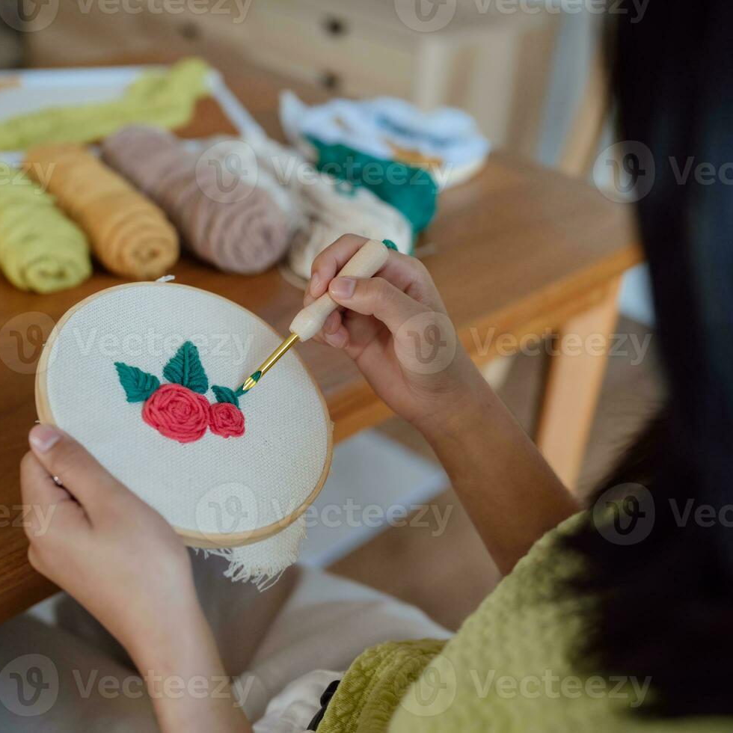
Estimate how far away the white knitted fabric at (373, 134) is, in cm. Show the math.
Endpoints: (279, 118), (489, 152)
True size ≈ 30.5 cm
Size in pixels = √((489 − 279)² + (152 − 118)²) = 213 px
Focal length ≈ 830 px
Distance from the camera = focal length × true size / size in pixels = 830 × 30.5 / 213 = 118.8 cm
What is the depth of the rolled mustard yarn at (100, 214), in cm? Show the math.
Endpoints: (38, 147), (165, 274)
True size ≈ 19.2 cm
Size in pixels = √((165 − 38)² + (274 − 147)²) = 180 px
Distance from the camera = focal length × true size / size in pixels = 830 × 19.2 / 180 = 88.5 cm
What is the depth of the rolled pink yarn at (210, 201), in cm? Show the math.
Endpoints: (130, 126), (267, 270)
True size ≈ 21.6 cm
Size in pixels = √((267 − 130)² + (270 − 126)²) = 199 px
Distance from the camera = focal length × true size / size in pixels = 830 × 21.6 / 199 = 90.1 cm
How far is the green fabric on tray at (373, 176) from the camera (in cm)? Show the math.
Endpoints: (309, 136), (432, 219)
True size ≈ 17.5 cm
Size in pixels = √((432 − 309)² + (219 − 136)²) = 148 px
Distance from the camera = focal length × true size / size in pixels = 830 × 17.5 / 148 = 98.1 cm
